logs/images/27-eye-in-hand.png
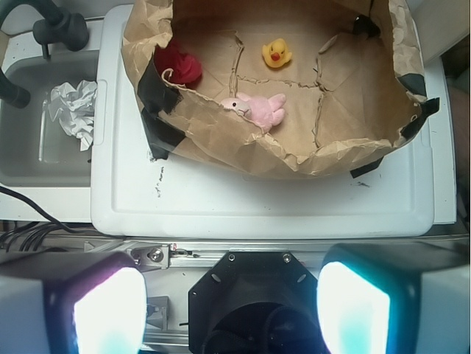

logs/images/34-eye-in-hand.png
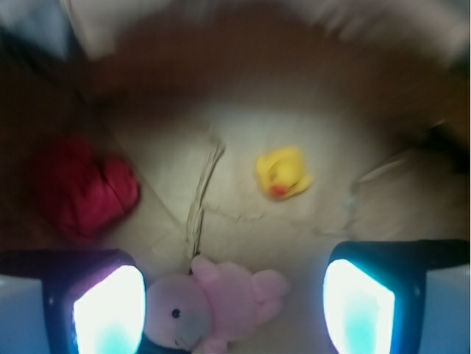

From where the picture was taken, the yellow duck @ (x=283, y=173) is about fifteen centimetres away.
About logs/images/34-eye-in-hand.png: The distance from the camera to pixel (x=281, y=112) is seventeen centimetres.
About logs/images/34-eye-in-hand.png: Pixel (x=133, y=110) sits seventeen centimetres from the camera.
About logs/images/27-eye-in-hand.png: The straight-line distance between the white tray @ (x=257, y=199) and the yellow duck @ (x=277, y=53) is seventeen centimetres.
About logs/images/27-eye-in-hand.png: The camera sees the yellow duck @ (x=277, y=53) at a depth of twenty-seven centimetres.
